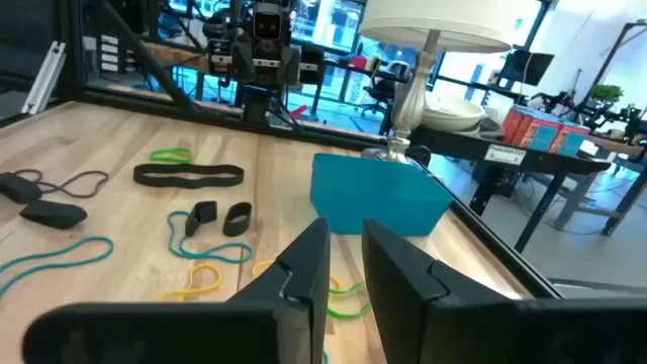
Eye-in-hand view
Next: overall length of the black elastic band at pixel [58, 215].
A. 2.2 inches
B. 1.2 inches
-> A
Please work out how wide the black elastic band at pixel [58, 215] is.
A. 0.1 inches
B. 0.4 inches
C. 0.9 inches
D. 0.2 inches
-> C
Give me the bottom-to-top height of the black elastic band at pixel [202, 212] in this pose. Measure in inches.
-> 0.7 inches
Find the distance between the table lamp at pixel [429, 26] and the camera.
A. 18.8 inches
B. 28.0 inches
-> A
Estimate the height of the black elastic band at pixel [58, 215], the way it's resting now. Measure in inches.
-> 0.8 inches
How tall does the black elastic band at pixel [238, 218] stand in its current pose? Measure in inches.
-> 0.6 inches
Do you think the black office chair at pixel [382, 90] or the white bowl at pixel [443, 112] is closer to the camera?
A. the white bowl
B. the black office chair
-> A
